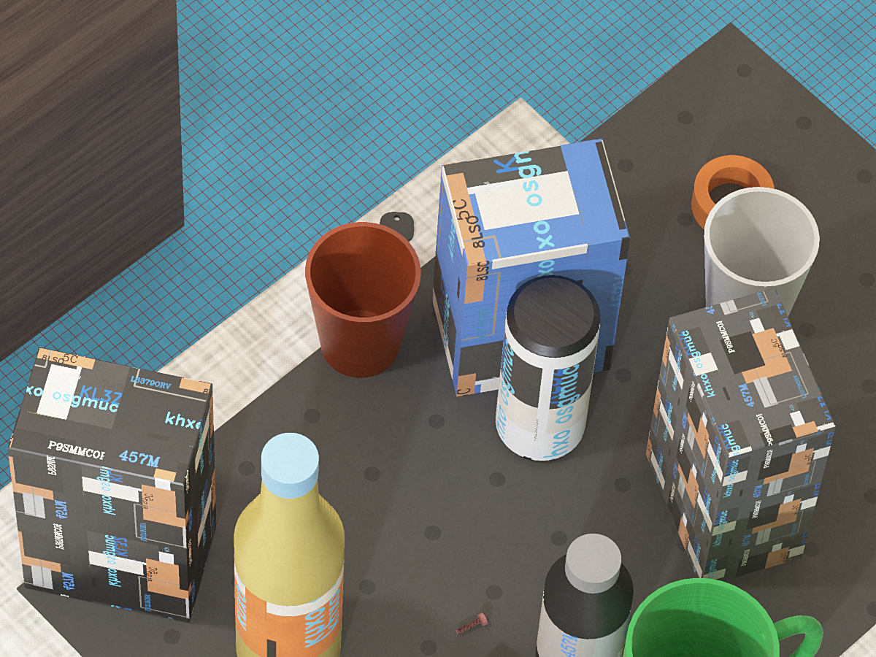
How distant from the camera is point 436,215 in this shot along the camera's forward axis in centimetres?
246.1

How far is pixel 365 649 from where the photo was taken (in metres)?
2.315

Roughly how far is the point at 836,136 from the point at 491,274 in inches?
12.59

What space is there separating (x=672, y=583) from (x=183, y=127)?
42.36 inches

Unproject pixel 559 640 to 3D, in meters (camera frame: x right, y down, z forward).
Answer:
(0.068, 0.174, 2.254)

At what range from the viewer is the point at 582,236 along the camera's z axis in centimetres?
227.5

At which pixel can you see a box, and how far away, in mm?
(739, 436), 2205 mm

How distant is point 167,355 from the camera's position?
10.178 feet

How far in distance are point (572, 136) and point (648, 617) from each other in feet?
3.356

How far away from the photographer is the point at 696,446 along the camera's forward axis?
226.2cm

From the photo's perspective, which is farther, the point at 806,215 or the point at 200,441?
the point at 806,215

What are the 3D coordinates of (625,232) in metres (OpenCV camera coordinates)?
(0.106, -0.054, 2.277)

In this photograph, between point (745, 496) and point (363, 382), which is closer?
point (745, 496)

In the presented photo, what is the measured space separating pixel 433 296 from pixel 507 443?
10.7 centimetres

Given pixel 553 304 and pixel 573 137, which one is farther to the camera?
pixel 573 137

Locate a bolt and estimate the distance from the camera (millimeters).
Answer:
[473,623], 2320 millimeters

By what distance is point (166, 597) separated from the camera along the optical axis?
2.295 m

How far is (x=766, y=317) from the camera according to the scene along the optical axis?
7.358 ft

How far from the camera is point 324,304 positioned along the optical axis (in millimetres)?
2328
